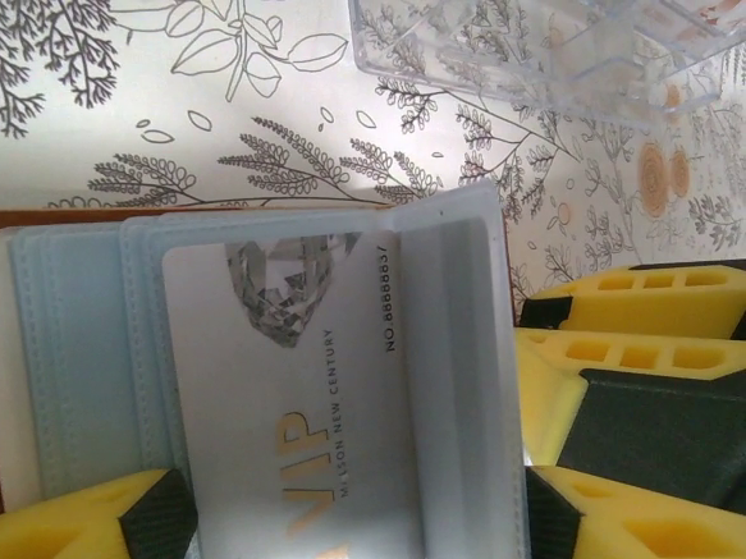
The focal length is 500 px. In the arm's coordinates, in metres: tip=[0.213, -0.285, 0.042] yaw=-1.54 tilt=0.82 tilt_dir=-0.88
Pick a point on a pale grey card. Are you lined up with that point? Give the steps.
Pale grey card: at (298, 409)
Spot straight below the gripper: (320, 478)
Error right in the picture ≈ -0.006 m
Error up in the picture ≈ 0.014 m
Picture right, in the arm's axes = (cos(yaw), sin(yaw)) = (cos(-1.54), sin(-1.54)) = (0.031, -1.000)
Picture up, in the arm's axes = (-sin(yaw), cos(yaw)) = (1.000, 0.031)
Move = error right × picture right + error up × picture up = -0.006 × (0.031, -1.000) + 0.014 × (1.000, 0.031) = (0.014, 0.006) m
Target = tip + move = (0.213, -0.285) + (0.014, 0.006) = (0.227, -0.279) m
Length of the move = √(0.014² + 0.006²) = 0.015 m
Lined up (within 0.02 m)? 0.015 < 0.02, so yes
